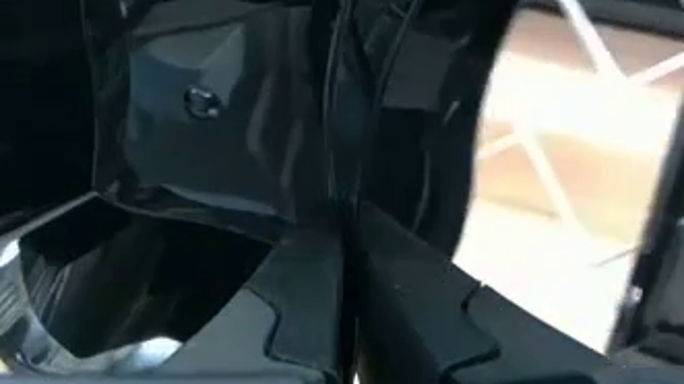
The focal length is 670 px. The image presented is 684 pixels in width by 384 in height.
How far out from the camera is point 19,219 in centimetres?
13.5

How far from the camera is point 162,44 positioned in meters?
0.125

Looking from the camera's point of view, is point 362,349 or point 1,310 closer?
point 362,349

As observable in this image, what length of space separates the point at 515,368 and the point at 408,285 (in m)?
0.018

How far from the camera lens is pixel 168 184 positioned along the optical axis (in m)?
0.135

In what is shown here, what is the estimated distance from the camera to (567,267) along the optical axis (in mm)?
306

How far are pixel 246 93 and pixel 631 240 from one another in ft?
0.747

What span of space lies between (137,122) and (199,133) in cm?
1.4

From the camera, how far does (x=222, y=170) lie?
13.0cm

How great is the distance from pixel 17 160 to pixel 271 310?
0.087 m

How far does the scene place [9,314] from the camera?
0.427ft

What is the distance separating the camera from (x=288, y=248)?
0.283 ft

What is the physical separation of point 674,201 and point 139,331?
4.61 inches

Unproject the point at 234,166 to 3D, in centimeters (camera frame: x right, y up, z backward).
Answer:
(-2.1, 0.5, -12.9)

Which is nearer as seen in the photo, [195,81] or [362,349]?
[362,349]

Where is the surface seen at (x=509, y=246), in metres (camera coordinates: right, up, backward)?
(0.075, -0.024, -0.314)

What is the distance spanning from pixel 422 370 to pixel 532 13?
279 millimetres

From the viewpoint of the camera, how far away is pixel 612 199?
302mm

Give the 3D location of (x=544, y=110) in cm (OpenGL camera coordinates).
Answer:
(9.2, 3.8, -31.3)

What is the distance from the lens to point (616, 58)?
0.305 metres
